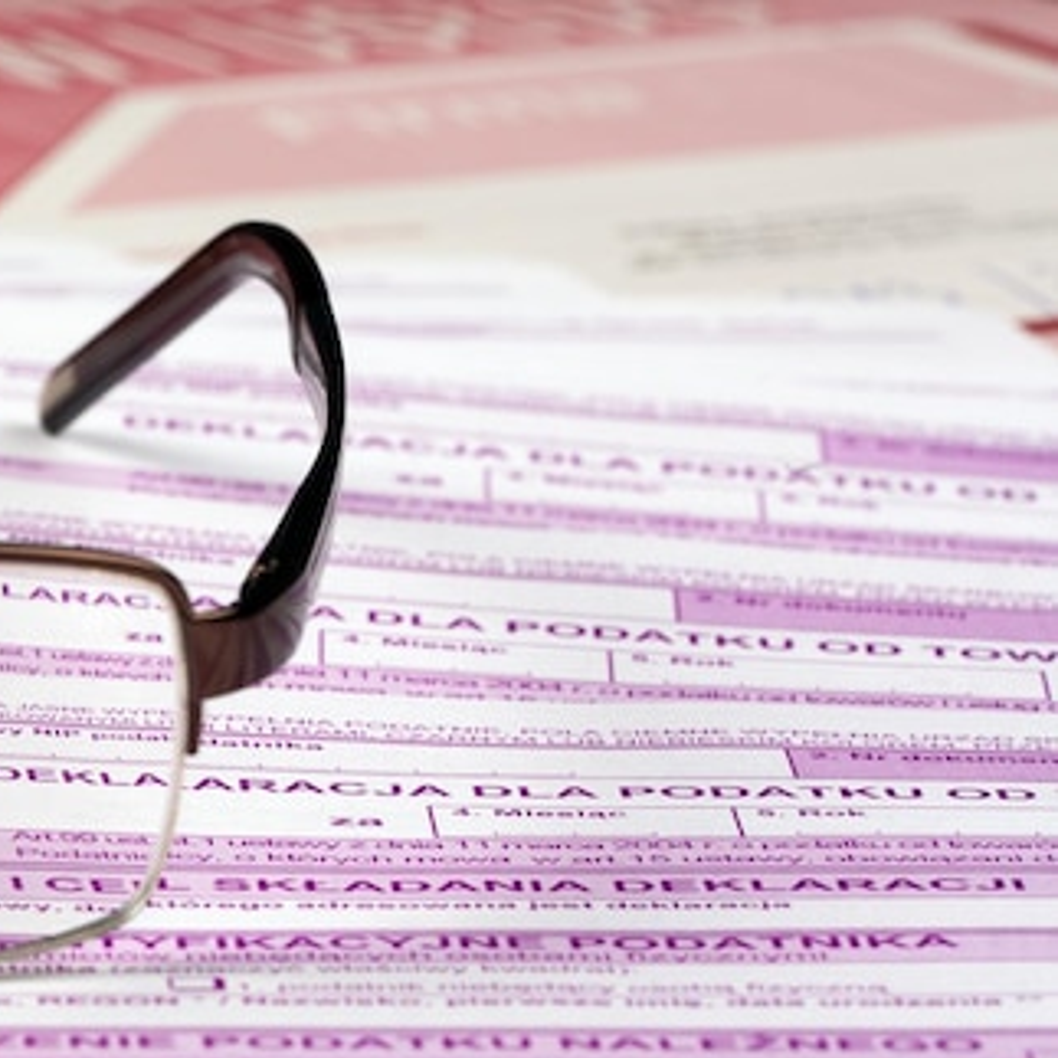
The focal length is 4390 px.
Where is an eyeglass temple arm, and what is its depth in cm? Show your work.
Pixel: (325, 384)
Edges: (211, 240), (270, 673)
Size in pixels = √((270 − 211)² + (673 − 240)²) = 437 px
Physical size ≈ 3.1 cm
Depth = focal length × physical size / size in pixels = 4390 × 3.1 / 437 = 31.1 cm
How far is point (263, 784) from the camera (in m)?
0.28
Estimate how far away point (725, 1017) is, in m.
0.26
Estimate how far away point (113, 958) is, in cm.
26.4
